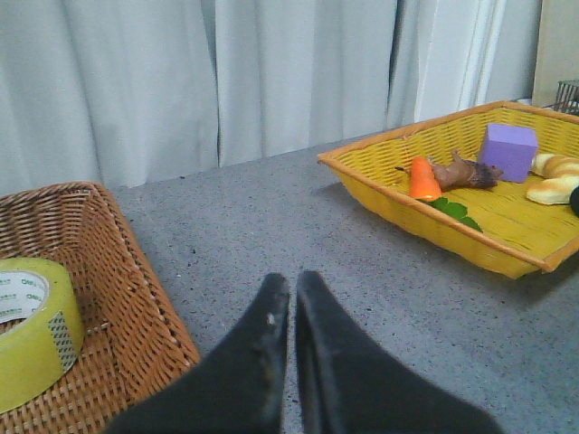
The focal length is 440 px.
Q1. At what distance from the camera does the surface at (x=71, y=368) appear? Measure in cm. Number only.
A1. 32.5

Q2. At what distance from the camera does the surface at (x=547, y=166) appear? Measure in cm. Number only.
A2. 61.2

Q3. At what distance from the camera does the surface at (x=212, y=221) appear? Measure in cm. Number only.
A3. 53.1

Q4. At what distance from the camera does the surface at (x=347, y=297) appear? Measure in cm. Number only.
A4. 41.9

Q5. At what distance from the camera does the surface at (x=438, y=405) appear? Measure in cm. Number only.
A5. 5.6

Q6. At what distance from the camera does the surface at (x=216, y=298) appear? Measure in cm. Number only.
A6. 41.2

